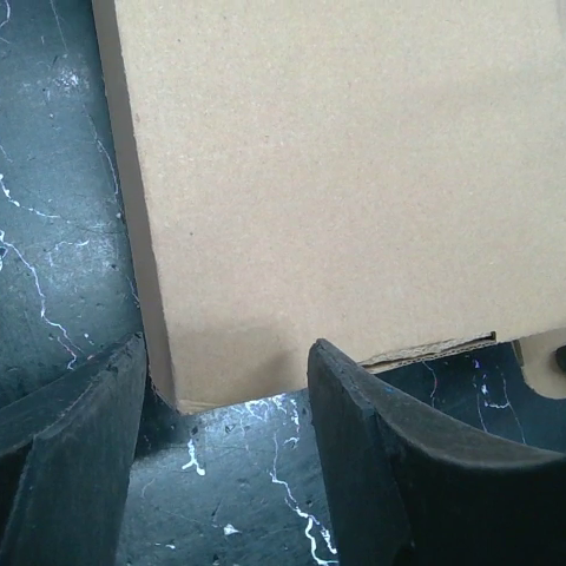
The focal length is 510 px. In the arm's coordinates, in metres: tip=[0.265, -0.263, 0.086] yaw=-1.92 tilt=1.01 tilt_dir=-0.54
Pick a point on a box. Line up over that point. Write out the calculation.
Box: at (357, 138)
Spot straight below the gripper: (217, 348)
Error right in the picture: about 0.049 m
Error up in the picture: about 0.072 m
Picture right, in the arm's axes = (cos(yaw), sin(yaw)) = (cos(-1.92), sin(-1.92)) = (-0.342, -0.940)
Picture up, in the arm's axes = (-sin(yaw), cos(yaw)) = (0.940, -0.342)
Move = error right * picture right + error up * picture up = 0.049 * (-0.342, -0.940) + 0.072 * (0.940, -0.342) = (0.051, -0.071) m
Target = tip + move = (0.265, -0.263) + (0.051, -0.071) = (0.316, -0.334) m
Distance to move = sqrt(0.051^2 + (-0.071)^2) = 0.087 m
Lined up before moving (within 0.02 m)? 0.087 >= 0.02, so no
